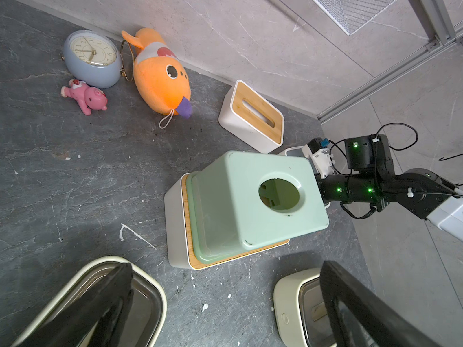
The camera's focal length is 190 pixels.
Question: Moving the mint green box @ (246, 181) horizontally to reach the orange fish: right or left?
Answer: Left

Question: Straight-line distance from the fingertips of the gripper to the pink toy: at most 0.2 m?
Answer: No

Question: Moving the mint green box @ (246, 181) toward the pink toy: up or down, as seen in the picture?
Answer: Up

Question: Does the mint green box @ (246, 181) have to move farther from or closer to the camera to get to the orange fish?
Answer: Farther

